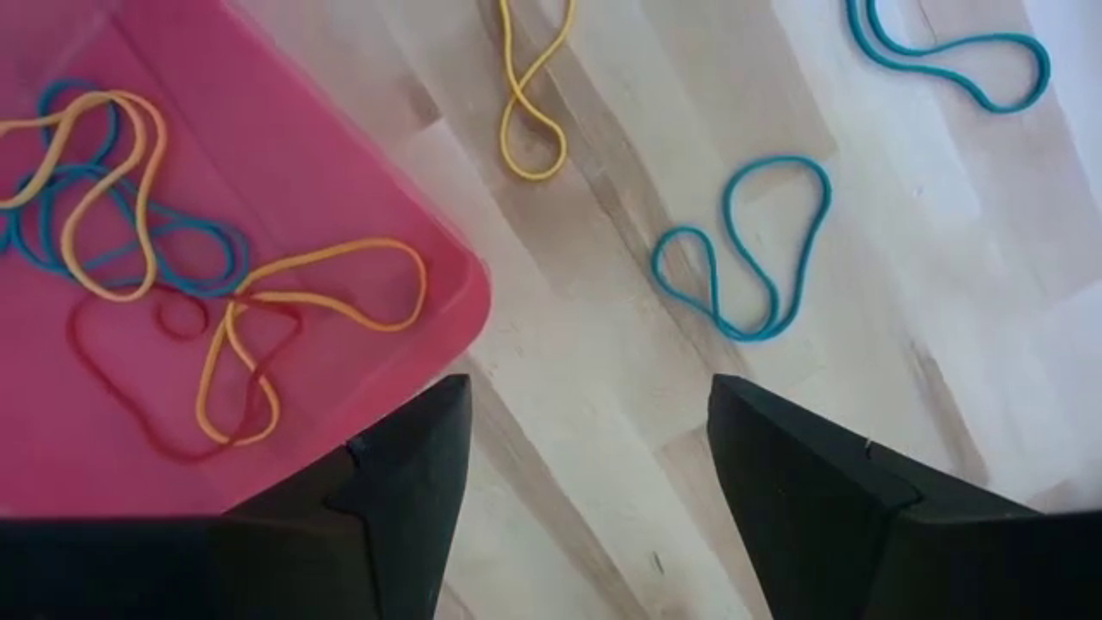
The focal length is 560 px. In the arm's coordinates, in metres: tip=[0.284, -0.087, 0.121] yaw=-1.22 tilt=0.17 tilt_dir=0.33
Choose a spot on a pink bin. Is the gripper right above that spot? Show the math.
Pink bin: at (272, 169)
Where the gripper would land: (572, 293)
Gap right in the picture: about -0.121 m
Gap up in the picture: about 0.052 m
Picture right, in the arm's axes = (cos(yaw), sin(yaw)) = (cos(-1.22), sin(-1.22)) = (0.344, -0.939)
Picture up, in the arm's axes = (-sin(yaw), cos(yaw)) = (0.939, 0.344)
Move = gap right * picture right + gap up * picture up = -0.121 * (0.344, -0.939) + 0.052 * (0.939, 0.344) = (0.007, 0.132) m
Goal = tip + move = (0.284, -0.087) + (0.007, 0.132) = (0.291, 0.045) m
Distance to move = sqrt(0.007^2 + 0.132^2) = 0.132 m
Lined up (within 0.02 m)? 0.132 >= 0.02, so no
